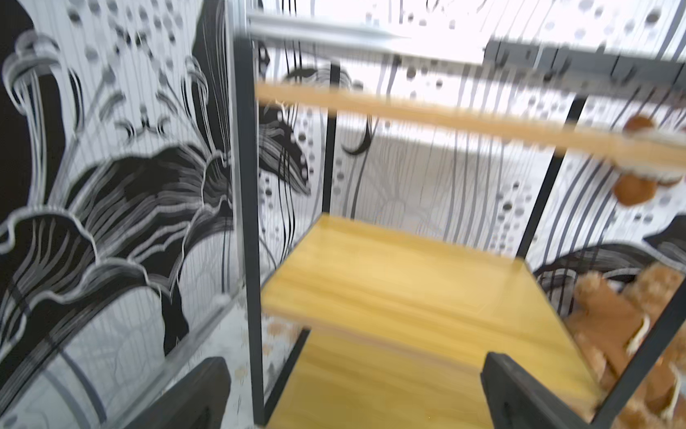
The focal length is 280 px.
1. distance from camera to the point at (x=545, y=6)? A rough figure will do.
0.36 m
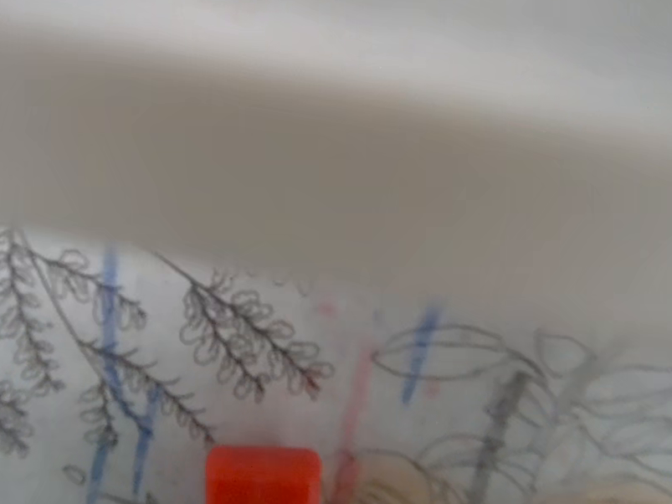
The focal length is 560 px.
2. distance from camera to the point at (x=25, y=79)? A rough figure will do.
0.08 m
